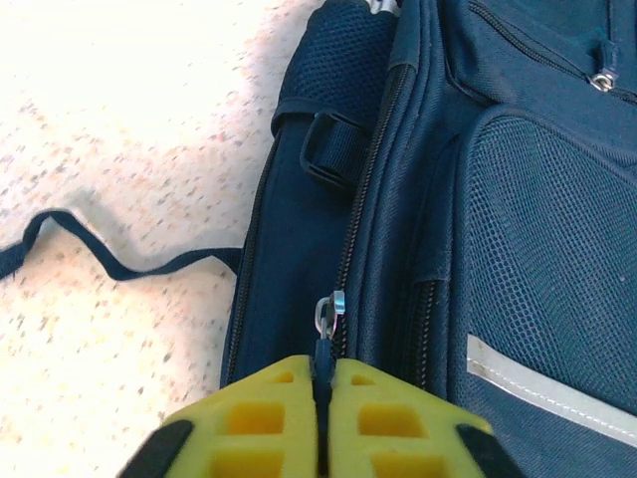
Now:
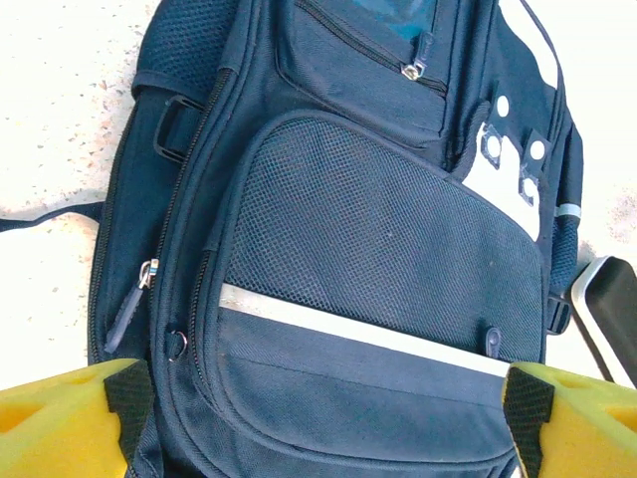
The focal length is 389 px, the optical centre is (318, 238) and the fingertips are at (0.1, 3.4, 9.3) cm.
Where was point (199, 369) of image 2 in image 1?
out of view
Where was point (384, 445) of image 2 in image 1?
out of view
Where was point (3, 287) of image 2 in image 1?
[116, 353]
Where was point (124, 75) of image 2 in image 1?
[242, 124]
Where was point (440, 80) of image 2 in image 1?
[633, 91]
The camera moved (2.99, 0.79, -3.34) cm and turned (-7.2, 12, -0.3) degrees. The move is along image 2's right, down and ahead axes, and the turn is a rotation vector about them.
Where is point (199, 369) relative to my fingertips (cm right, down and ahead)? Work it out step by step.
Match in image 1: out of view, so can't triangulate
Depth by eye ~ 15.0 cm
Right of the camera = (x - centre x) * depth / focal length = (199 - 318) * 15.0 / 389 = -4.6 cm
Down from the camera = (y - centre y) * depth / focal length = (369 - 238) * 15.0 / 389 = 5.1 cm
Offset = (right, down, depth) - fingertips = (-4.6, 5.1, 15.0) - (0.1, 3.4, 9.3) = (-4.7, 1.7, 5.7) cm
Between the fingers? no
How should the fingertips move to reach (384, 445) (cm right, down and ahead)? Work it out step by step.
Match in image 1: out of view, so can't triangulate
Depth by eye ~ 19.2 cm
Right of the camera = (x - centre x) * depth / focal length = (384 - 318) * 19.2 / 389 = 3.3 cm
Down from the camera = (y - centre y) * depth / focal length = (445 - 238) * 19.2 / 389 = 10.2 cm
Offset = (right, down, depth) - fingertips = (3.3, 10.2, 19.2) - (0.1, 3.4, 9.3) = (3.2, 6.8, 9.9) cm
Between the fingers? no
